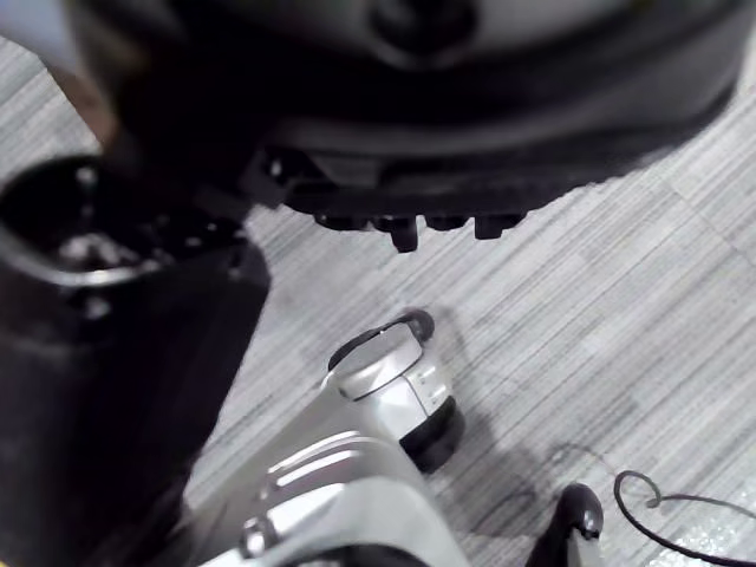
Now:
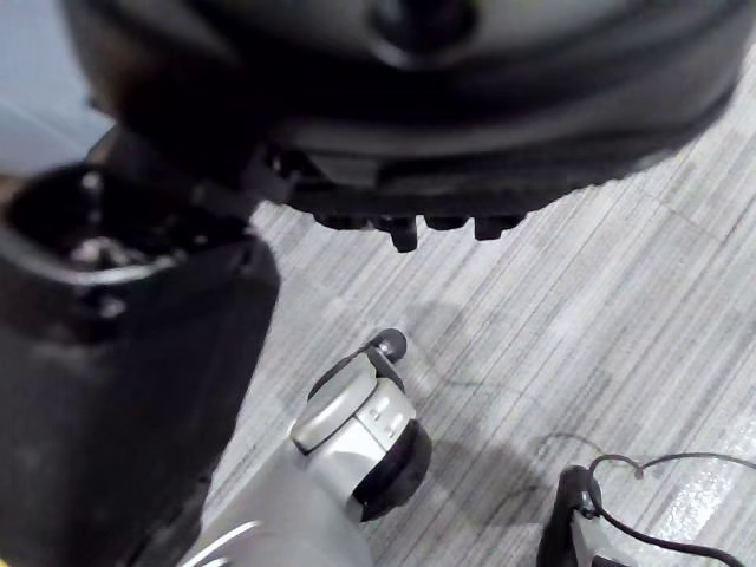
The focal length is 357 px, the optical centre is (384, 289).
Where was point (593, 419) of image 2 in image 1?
[609, 443]
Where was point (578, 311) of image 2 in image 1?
[616, 331]
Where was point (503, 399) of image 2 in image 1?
[521, 404]
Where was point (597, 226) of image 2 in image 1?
[653, 249]
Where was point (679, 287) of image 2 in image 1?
[727, 328]
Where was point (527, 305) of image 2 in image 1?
[564, 315]
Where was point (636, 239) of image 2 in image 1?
[691, 270]
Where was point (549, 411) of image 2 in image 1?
[566, 425]
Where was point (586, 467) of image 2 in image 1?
[592, 488]
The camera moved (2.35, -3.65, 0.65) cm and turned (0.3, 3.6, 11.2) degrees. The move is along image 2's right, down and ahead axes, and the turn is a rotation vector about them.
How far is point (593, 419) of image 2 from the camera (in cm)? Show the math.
In image 1: (609, 443)
Lens distortion: small
With the camera's turn undone = (609, 443) rotated by (-0.3, -3.6, -11.2) degrees = (604, 396)
Shift in y = 396 - 419 = -23 px
Pixels from centre = 396 - 289 = 107 px
Depth = (focal length × move down - pixels from centre × move ahead) / shift = (357 × (-3.65) - 107 × 0.65) / (-23) = (-1303.05 - 69.55) / (-23) = -1372.6 / (-23) = 59.7 cm
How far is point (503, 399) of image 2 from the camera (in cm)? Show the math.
In image 1: (521, 404)
Lens distortion: small
With the camera's turn undone = (521, 404) rotated by (-0.3, -3.6, -11.2) degrees = (515, 377)
Shift in y = 377 - 399 = -22 px
Pixels from centre = 377 - 289 = 88 px
Depth = (focal length × move down - pixels from centre × move ahead) / shift = (357 × (-3.65) - 88 × 0.65) / (-22) = (-1303.05 - 57.2) / (-22) = -1360.25 / (-22) = 61.8 cm
